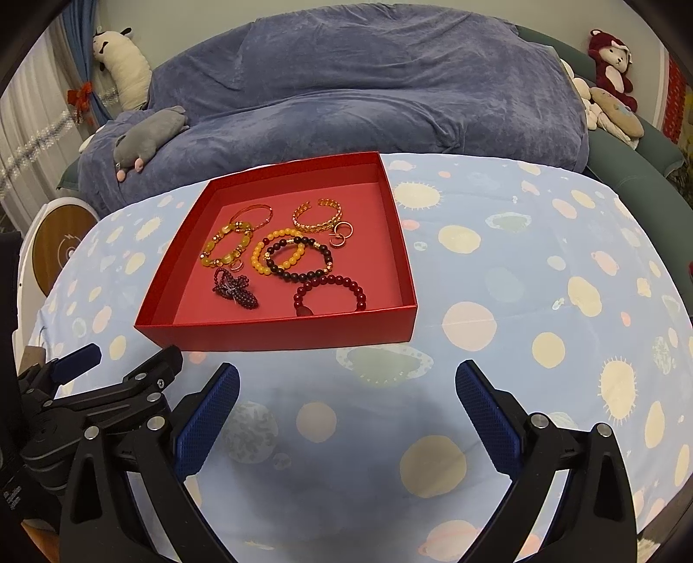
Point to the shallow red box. (282, 334)
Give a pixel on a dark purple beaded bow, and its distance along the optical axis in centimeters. (233, 287), 23.9 cm
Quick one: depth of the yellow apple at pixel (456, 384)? I can't find the yellow apple in this picture.
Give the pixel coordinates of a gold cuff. (318, 214)
